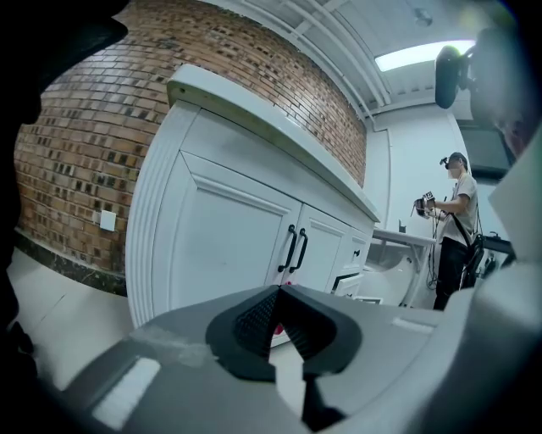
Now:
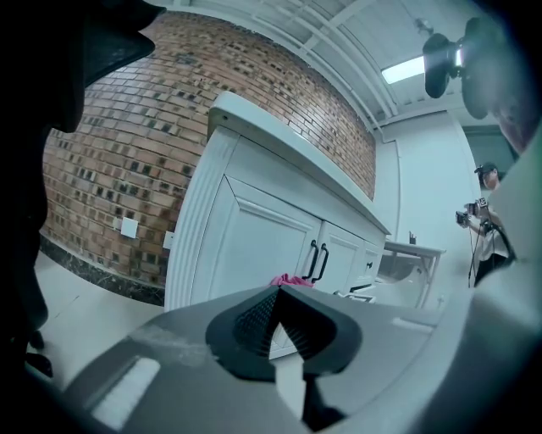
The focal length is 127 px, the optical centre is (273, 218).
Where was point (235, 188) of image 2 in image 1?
[192, 165]
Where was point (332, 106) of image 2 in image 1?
[321, 91]
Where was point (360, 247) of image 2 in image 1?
[346, 234]
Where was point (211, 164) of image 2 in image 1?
[166, 140]
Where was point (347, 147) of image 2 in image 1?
[336, 133]
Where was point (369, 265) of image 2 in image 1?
[356, 253]
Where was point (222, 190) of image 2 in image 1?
[177, 167]
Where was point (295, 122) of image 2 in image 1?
[281, 105]
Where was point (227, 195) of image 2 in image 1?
[182, 172]
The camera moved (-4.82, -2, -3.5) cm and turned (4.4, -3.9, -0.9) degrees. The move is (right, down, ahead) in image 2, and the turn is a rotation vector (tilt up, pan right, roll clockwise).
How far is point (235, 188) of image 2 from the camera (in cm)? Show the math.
Match in image 1: (192, 165)
Lens distortion: too large to triangulate
Depth by eye ≈ 23.4 cm
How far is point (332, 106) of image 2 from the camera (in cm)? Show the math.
Match in image 1: (321, 91)
Lens distortion: too large to triangulate
Depth by eye ≈ 106.9 cm
